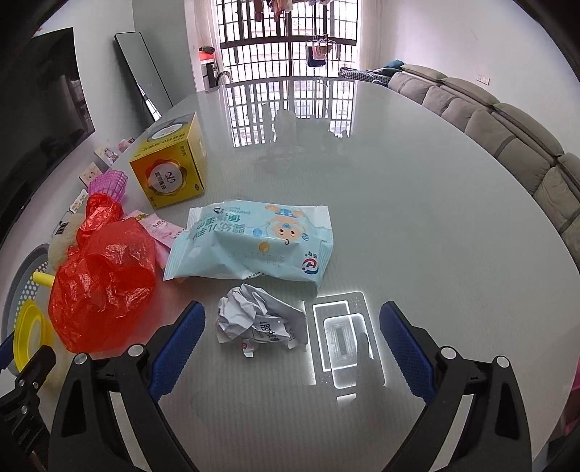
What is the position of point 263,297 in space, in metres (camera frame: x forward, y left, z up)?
(0.110, 0.014, -0.025)

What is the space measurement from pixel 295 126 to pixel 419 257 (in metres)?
0.291

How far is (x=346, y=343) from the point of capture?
0.412 ft

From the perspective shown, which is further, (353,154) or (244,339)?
(353,154)

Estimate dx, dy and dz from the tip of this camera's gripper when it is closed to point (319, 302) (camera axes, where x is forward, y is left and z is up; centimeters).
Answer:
(1.4, -1.8, 0.0)

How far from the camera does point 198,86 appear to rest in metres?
1.670

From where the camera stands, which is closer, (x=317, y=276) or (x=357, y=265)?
(x=317, y=276)

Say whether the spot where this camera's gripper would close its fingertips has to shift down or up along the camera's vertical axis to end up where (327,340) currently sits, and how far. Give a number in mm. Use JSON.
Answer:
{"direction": "down", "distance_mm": 20}

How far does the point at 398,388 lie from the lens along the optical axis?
0.103 meters

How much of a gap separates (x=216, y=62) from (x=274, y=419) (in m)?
3.730

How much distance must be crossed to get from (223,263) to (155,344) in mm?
67

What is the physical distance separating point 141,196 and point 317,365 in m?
0.271

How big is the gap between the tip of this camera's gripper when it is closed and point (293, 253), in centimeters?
3.4

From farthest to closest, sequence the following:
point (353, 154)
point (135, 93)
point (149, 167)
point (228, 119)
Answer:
point (135, 93), point (228, 119), point (353, 154), point (149, 167)

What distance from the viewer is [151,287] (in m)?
0.111

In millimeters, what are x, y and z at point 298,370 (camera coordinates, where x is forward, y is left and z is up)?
(116, -5, -71)

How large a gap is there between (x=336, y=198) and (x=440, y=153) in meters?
0.260

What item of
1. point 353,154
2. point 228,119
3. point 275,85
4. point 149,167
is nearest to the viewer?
point 149,167

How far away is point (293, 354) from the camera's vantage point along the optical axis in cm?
12.2

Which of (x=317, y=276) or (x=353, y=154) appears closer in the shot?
(x=317, y=276)

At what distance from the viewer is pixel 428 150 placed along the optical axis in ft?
0.981

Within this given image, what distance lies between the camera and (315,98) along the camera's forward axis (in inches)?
18.80

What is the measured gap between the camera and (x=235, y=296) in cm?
10.8

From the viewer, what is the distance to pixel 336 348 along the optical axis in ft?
0.405

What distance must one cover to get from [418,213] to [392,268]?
8.2 centimetres

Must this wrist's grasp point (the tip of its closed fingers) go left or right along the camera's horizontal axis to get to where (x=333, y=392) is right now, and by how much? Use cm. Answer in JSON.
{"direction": "right", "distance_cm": 2.3}

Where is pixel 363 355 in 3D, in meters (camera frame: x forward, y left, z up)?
(0.119, -0.044, -0.066)
